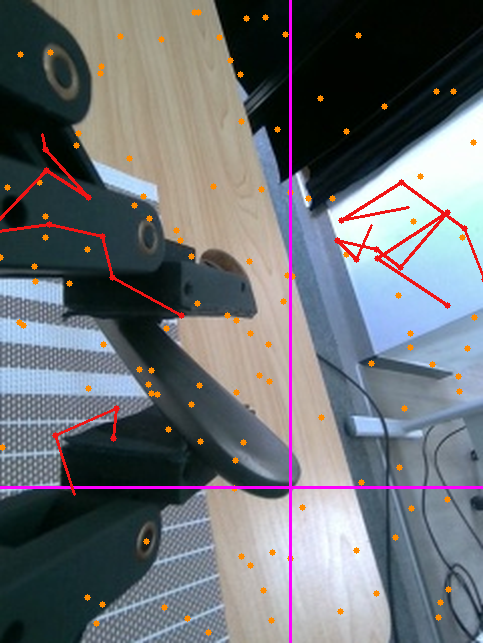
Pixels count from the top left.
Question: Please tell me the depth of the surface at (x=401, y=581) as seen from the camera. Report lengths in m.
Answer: About 1.30 metres

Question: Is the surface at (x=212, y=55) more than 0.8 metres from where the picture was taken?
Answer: No

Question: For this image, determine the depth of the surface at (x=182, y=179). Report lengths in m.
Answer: About 0.33 metres

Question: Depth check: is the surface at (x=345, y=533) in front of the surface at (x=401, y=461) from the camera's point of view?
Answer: Yes

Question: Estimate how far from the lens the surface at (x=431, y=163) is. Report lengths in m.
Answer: About 1.69 metres

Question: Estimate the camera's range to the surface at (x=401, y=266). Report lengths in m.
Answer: About 1.69 metres

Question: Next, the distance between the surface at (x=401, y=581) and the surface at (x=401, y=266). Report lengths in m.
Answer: About 1.08 metres

